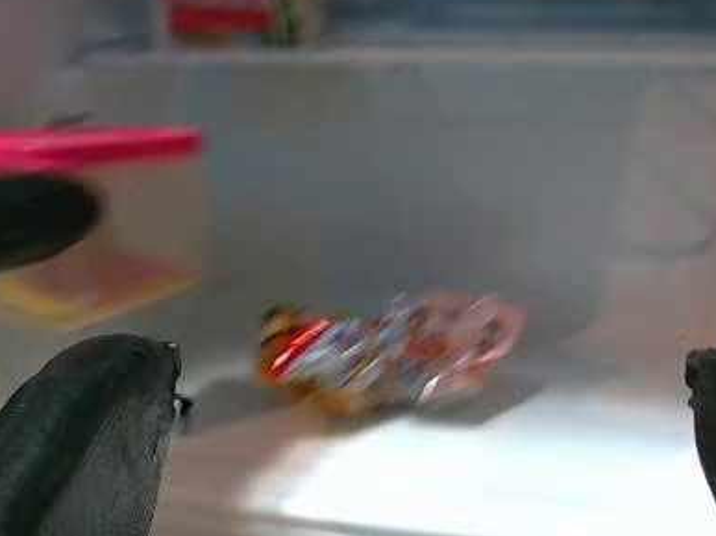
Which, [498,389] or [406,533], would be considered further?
[498,389]

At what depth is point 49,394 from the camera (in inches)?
2.89

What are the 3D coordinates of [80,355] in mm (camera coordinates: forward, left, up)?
(82, 31, -10)

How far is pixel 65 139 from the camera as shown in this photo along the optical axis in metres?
0.283

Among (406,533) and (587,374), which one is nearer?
(406,533)

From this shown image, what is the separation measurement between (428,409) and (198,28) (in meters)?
0.229

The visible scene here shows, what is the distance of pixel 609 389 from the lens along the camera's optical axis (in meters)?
0.414

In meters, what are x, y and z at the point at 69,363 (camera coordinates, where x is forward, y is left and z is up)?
(0.081, 0.031, -0.010)

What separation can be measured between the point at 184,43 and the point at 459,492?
0.256 metres

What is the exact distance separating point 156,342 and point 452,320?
0.308 m

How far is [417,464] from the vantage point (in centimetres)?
36.5

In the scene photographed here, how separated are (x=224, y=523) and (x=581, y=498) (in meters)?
0.166

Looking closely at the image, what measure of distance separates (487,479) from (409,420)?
0.060 meters

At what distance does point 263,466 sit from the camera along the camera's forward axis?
37.0 cm

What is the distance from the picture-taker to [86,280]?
0.963ft

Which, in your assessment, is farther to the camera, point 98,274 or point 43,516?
point 98,274

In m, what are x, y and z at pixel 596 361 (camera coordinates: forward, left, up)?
(0.444, -0.144, -0.056)

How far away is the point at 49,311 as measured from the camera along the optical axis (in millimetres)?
295

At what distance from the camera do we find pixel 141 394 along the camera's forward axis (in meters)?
0.086

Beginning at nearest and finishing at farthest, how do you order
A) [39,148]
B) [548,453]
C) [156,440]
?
[156,440] → [39,148] → [548,453]

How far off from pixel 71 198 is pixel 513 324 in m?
0.226

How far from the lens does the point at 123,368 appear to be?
0.083 m

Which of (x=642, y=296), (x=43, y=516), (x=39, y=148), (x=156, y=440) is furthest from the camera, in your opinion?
(x=642, y=296)
